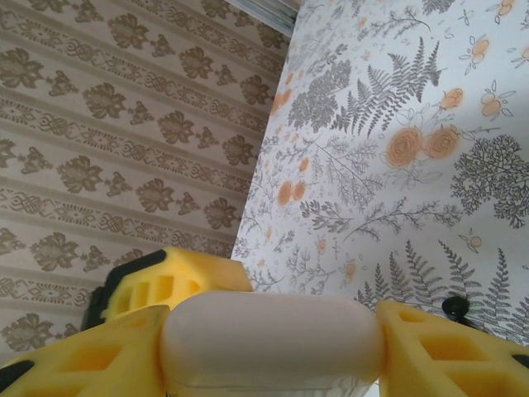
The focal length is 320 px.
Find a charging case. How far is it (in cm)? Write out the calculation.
Location: (273, 339)
Opposite edges: (161, 344), (383, 344)
Apparent size = 383 - 161 = 222 px
Physical size: about 5.1 cm
Depth = focal length * physical size / apparent size = 320 * 5.1 / 222 = 7.4 cm
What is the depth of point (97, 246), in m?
0.586
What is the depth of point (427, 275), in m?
0.249
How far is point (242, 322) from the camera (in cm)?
7.3
